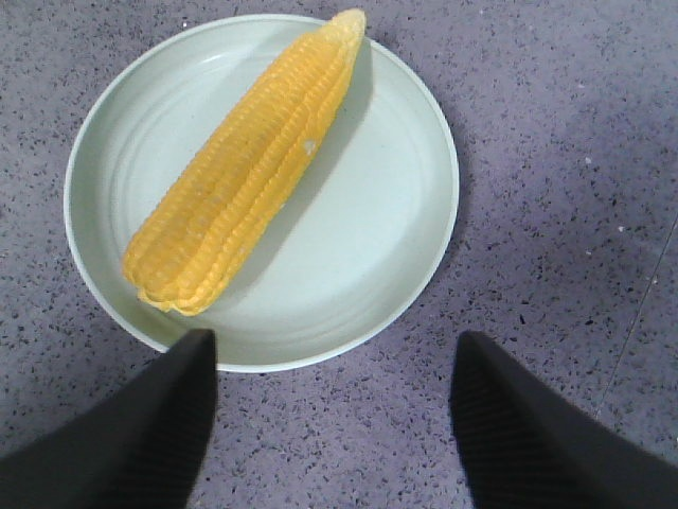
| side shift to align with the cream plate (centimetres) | 1.0 right |
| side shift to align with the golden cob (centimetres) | 5.8 left |
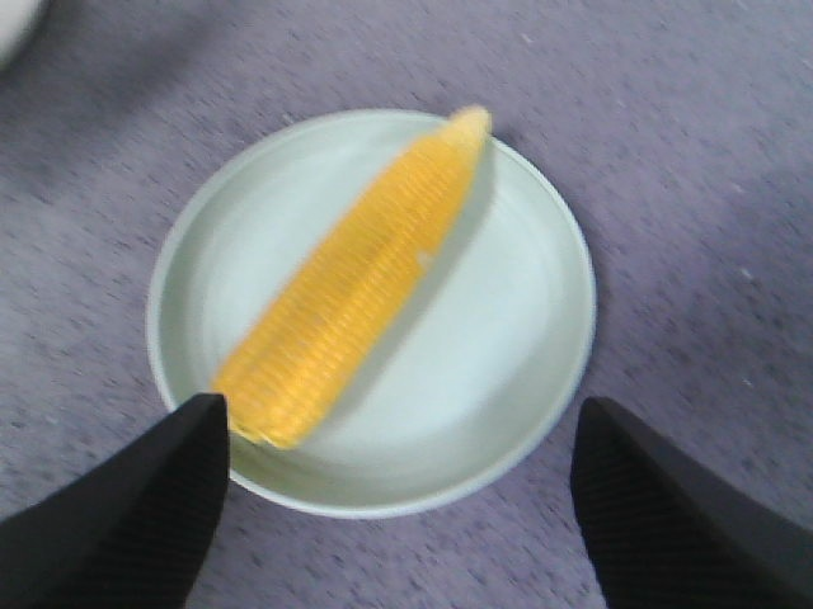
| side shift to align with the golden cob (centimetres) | 4.6 left |
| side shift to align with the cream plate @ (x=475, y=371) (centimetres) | 3.3 right |
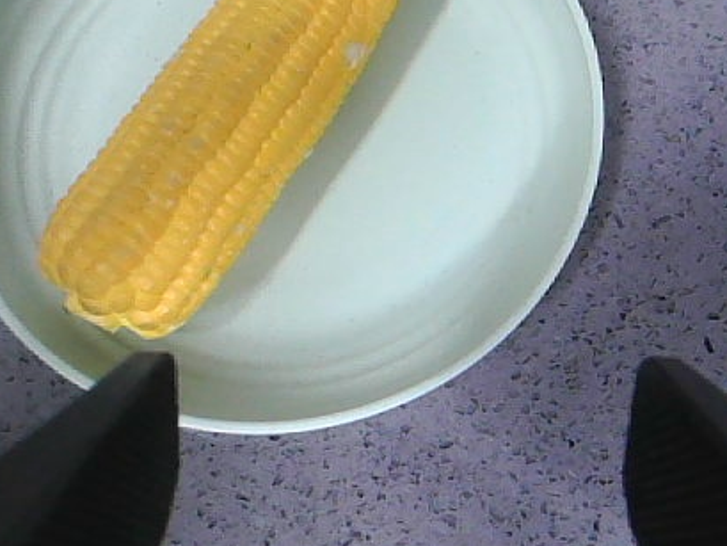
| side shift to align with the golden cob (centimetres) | 6.7 left |
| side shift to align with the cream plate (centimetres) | 0.6 right |
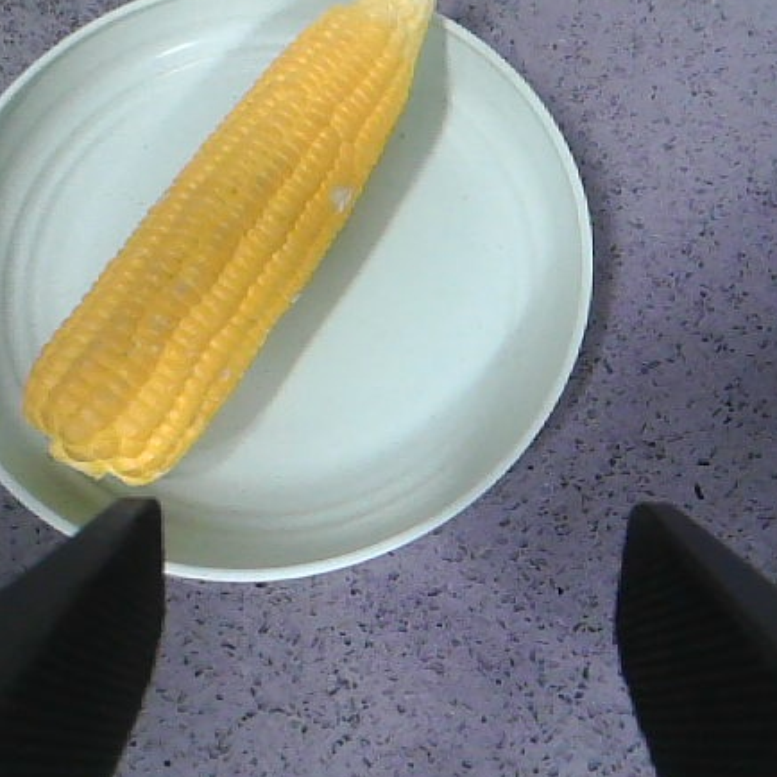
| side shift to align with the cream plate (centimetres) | 0.6 right |
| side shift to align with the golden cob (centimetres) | 6.7 left |
